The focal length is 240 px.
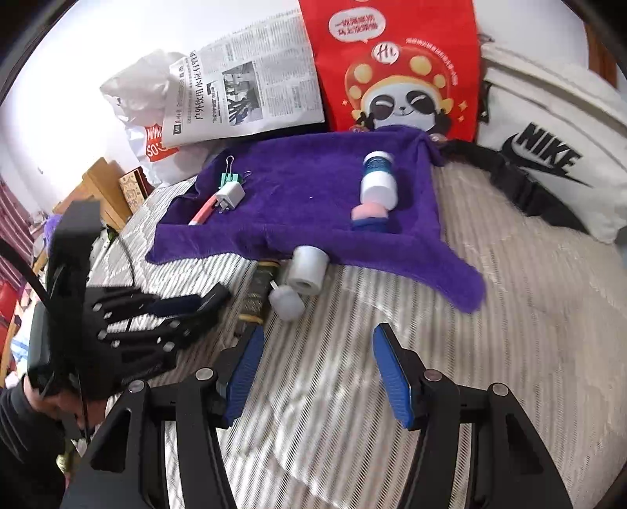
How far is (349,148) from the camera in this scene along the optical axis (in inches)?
12.43

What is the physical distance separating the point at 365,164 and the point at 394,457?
275mm

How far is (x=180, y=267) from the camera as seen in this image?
0.872 feet

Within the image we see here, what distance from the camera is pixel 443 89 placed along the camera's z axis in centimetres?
22.5

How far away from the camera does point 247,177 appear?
350 millimetres

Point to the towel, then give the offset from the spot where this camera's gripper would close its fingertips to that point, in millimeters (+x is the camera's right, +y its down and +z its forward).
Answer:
[298, 204], offset (-25, -110, 148)

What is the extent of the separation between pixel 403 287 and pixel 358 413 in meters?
0.103

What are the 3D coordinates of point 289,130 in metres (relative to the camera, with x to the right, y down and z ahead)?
(-0.047, -0.217, 0.340)

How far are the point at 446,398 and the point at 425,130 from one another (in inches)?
13.54

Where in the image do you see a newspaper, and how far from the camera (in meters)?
(243, 86), 0.288 meters

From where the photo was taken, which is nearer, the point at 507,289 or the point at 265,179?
the point at 507,289

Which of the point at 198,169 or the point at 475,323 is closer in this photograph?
the point at 475,323

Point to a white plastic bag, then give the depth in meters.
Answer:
(144, 105), 0.256 meters

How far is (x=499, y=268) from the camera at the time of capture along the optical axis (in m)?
0.175

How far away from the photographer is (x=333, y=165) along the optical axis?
317 mm

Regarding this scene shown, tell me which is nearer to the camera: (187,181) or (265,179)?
(265,179)

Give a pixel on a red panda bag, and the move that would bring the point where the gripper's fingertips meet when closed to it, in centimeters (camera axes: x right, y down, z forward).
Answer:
[396,67], offset (10.1, -29.7, 9.4)

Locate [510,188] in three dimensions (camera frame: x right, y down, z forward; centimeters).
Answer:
(23.1, -9.4, 21.0)

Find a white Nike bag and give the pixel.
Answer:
[548, 156]

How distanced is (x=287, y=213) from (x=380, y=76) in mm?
228

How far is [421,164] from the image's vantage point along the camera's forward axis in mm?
237

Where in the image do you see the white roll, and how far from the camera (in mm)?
[308, 268], 189 mm

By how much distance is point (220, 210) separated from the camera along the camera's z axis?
0.301m
